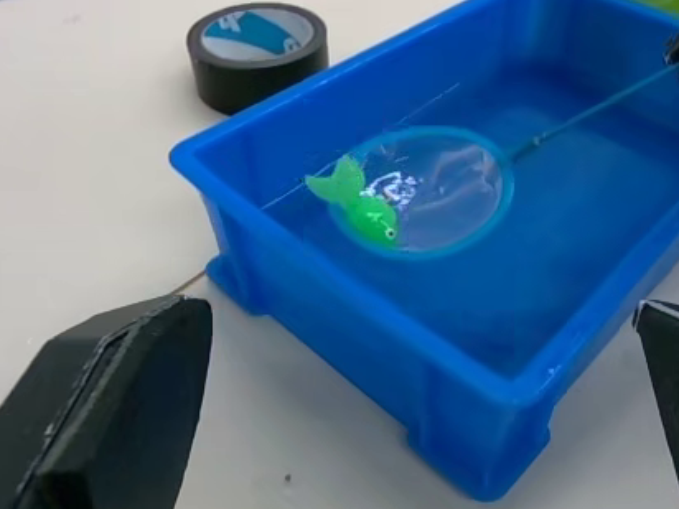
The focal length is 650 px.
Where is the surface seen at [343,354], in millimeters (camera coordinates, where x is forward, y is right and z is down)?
(270, 2, 42)

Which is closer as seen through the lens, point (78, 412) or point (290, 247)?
point (78, 412)

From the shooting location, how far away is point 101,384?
6.8 cm

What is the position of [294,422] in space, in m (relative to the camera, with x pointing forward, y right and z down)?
(0.275, -0.019, 0.071)

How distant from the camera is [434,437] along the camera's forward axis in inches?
9.58

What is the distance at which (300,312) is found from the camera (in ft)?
0.912

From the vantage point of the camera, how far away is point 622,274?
0.225 metres

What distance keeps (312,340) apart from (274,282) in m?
0.031

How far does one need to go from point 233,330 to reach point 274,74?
179 mm

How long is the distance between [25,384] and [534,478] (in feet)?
0.736

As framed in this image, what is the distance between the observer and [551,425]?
263 mm

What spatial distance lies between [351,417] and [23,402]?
218 millimetres

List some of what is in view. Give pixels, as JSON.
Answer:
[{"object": "green fish", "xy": [353, 203]}, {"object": "net", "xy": [424, 193]}, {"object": "tub", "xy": [376, 333]}]

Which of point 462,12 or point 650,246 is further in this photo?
point 462,12

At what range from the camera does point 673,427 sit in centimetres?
8.6

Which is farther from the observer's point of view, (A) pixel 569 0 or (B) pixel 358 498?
(A) pixel 569 0

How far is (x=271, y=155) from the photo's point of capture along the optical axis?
316mm

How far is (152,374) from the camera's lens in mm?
76
